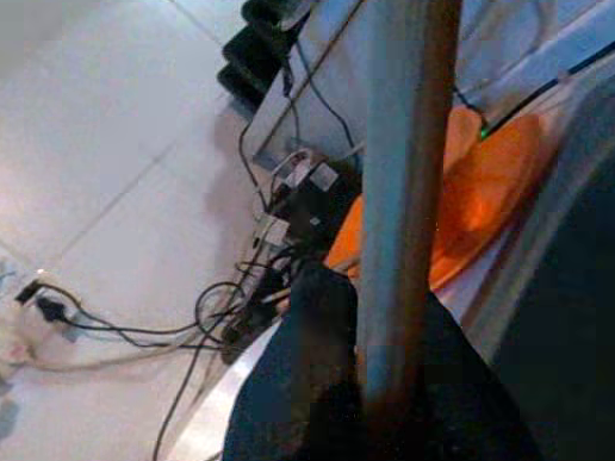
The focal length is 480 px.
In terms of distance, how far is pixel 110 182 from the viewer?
0.844m

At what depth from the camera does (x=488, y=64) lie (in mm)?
469

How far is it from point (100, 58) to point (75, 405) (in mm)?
600

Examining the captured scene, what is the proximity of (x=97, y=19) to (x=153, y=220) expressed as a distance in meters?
0.390

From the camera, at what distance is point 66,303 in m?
0.752

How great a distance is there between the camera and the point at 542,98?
1.406ft

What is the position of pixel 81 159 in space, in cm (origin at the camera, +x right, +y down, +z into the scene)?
(-38.7, -12.2, 83.9)

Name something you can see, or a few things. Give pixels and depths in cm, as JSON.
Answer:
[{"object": "long rod", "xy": [407, 144], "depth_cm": 5.6}]

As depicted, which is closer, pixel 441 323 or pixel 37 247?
pixel 441 323

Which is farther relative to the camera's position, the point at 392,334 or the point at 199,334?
the point at 199,334

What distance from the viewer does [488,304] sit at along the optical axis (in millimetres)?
288

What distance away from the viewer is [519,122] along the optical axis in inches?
14.60

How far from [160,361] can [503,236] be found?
2.144 ft

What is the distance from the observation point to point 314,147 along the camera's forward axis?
0.792 m

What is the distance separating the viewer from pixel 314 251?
738mm

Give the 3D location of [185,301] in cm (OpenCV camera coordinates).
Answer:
(-21.2, 12.5, 83.9)

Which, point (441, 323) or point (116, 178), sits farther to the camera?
point (116, 178)

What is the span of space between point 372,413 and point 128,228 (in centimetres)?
83.6
